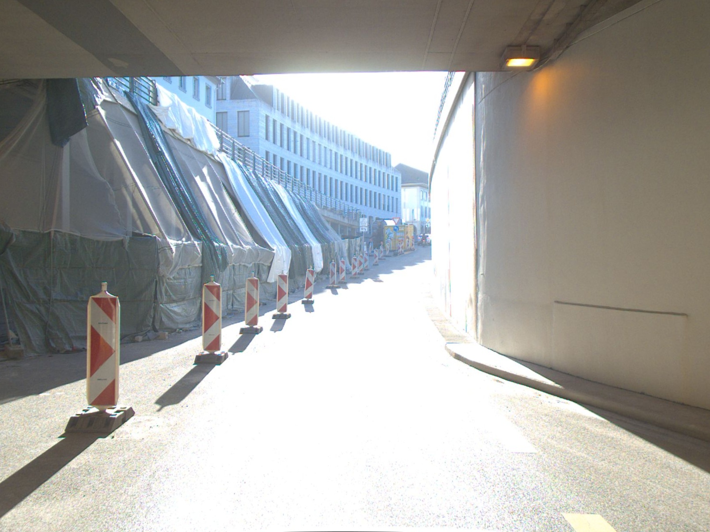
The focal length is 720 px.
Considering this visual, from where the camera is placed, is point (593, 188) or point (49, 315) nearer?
point (593, 188)

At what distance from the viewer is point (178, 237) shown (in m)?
16.3

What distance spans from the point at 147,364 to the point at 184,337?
13.2 ft

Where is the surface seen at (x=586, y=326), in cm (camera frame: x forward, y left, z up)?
(942, -302, -75)

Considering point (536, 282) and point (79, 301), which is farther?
point (79, 301)

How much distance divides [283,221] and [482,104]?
21.6m

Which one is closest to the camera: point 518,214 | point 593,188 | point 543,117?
point 593,188

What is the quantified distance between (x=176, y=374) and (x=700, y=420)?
21.6 ft

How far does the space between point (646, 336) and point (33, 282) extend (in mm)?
9650

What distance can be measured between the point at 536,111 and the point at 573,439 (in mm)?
5474

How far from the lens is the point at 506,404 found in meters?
8.29

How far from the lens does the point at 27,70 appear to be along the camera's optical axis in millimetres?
11455

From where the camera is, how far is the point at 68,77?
11872 mm

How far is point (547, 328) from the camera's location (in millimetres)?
10299

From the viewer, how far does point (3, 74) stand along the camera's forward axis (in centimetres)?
1174

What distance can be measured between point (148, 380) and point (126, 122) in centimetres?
917

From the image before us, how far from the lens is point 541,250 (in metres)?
10.5

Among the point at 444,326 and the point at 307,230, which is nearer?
the point at 444,326

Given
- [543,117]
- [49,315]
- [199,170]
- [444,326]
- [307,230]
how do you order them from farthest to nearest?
1. [307,230]
2. [199,170]
3. [444,326]
4. [49,315]
5. [543,117]

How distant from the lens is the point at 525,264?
36.2 feet

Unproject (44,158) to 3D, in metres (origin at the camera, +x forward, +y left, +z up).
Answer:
(13.42, 5.88, 1.93)

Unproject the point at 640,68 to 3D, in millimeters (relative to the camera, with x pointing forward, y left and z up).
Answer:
(8425, -3331, 2201)

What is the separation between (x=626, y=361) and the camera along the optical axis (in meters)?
8.69
